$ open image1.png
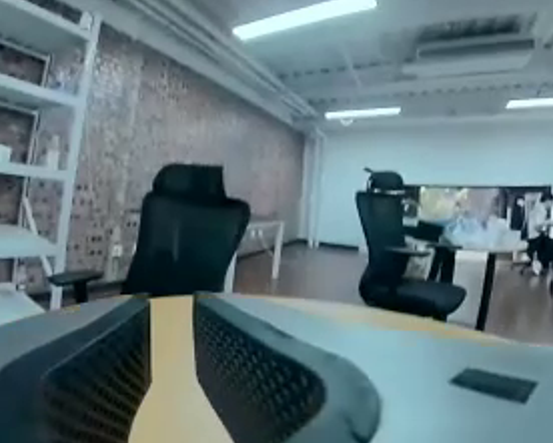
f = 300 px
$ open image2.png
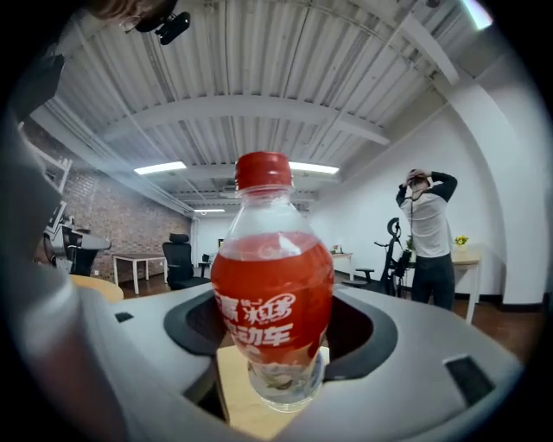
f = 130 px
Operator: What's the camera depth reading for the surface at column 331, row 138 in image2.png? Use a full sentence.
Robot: The distance from the camera to the surface at column 331, row 138 in image2.png is 7.0 feet.
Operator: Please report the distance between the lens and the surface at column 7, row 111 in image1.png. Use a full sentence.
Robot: In camera coordinates, the surface at column 7, row 111 in image1.png has a depth of 4.3 feet.
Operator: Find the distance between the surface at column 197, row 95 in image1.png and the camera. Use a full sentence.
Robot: The camera sees the surface at column 197, row 95 in image1.png at a depth of 10.0 feet.
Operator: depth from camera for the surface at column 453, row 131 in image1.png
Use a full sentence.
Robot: The depth of the surface at column 453, row 131 in image1.png is 17.1 feet.
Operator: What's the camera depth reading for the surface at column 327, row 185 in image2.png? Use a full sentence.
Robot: From the lens, the surface at column 327, row 185 in image2.png is about 13.1 feet away.
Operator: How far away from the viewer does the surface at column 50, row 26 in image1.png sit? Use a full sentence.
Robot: The camera is separated from the surface at column 50, row 26 in image1.png by 3.4 feet.
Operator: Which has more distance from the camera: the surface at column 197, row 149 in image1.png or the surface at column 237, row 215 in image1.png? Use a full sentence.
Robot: Comparing the surface at column 197, row 149 in image1.png and the surface at column 237, row 215 in image1.png, the more distant object is the surface at column 197, row 149 in image1.png.
